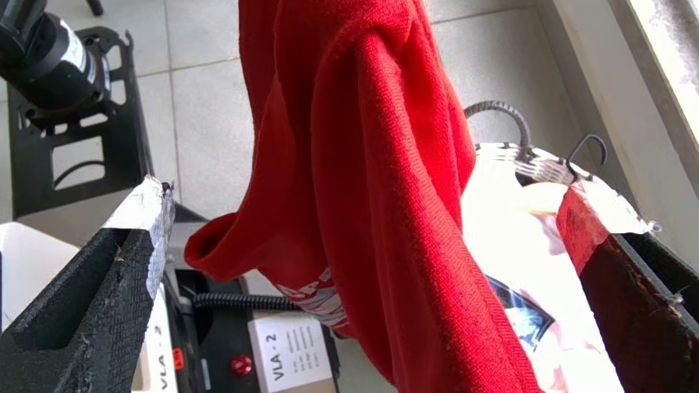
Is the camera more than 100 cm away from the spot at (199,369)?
No.

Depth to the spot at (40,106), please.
54.0 cm.

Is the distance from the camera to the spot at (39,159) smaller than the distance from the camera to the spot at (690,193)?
Yes.

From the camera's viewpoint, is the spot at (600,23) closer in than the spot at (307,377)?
No.

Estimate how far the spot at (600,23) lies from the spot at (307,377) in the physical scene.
79.6 cm.

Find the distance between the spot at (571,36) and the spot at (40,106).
95.9 cm.

